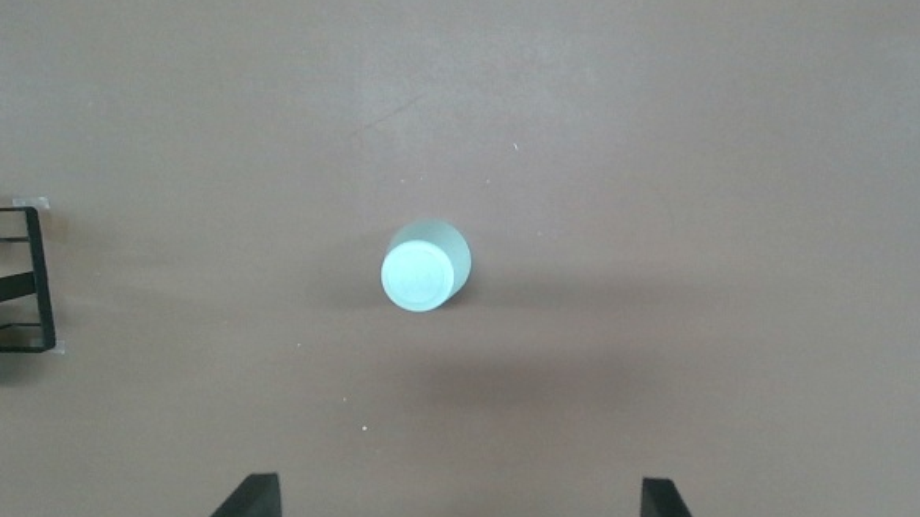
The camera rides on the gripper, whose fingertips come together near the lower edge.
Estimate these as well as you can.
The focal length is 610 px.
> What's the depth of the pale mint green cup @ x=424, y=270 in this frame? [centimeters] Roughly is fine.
47 cm
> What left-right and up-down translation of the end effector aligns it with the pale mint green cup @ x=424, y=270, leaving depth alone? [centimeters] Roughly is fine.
5 cm to the left, then 2 cm up
